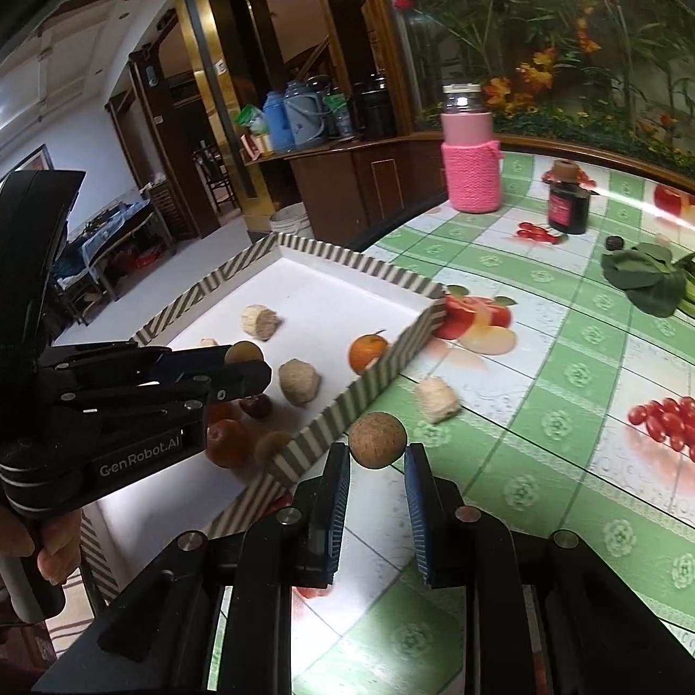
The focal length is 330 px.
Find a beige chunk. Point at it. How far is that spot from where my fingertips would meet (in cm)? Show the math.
Where the fingertips would meet: pixel (377, 458), depth ≈ 12.9 cm
Beige chunk: pixel (437, 400), depth ≈ 19.2 cm
Forward = object depth - fingertip depth = 19.2 - 12.9 = 6.3 cm
Right of the fingertips ≈ 3.6 cm
Down from the fingertips ≈ -1.7 cm
Distance = √(forward² + right² + down²) = √(6.3² + 3.6² + (-1.7)²) = 7.5 cm
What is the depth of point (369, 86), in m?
1.067
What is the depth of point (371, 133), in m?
1.146
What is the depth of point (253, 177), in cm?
173.0
